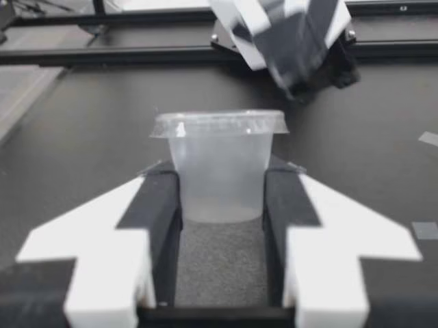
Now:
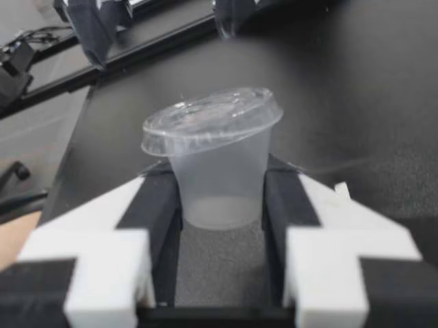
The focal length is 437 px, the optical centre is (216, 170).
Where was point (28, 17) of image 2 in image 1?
out of view
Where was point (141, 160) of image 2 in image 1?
[96, 154]
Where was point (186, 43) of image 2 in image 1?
[172, 63]
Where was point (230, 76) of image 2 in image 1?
[206, 107]
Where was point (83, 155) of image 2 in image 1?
[37, 130]
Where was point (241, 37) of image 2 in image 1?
[227, 77]
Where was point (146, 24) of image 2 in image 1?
[138, 32]
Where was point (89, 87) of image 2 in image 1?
[62, 69]
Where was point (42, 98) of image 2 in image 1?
[9, 62]
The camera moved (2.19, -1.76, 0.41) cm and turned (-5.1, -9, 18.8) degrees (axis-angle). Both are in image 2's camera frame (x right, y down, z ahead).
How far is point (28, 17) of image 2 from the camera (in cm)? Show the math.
In image 1: out of view, so can't triangulate
Depth by eye ≈ 326.4 cm
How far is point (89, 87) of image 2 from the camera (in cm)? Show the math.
In image 1: (62, 69)
Lens distortion: small
Corrected for the turn = (62, 69) rotated by (5.1, 9, -18.8) degrees = (103, 77)
Disparity in x = 103 - 89 = 14 px
Pixels from centre = 103 - 216 = -113 px
Depth = (focal length · move right - pixels from centre · move ahead) / disparity = (437 · 2.19 - (-113) · 0.41) / 14 = (957.03 - (-46.33)) / 14 = 1003.36 / 14 = 71.7 cm
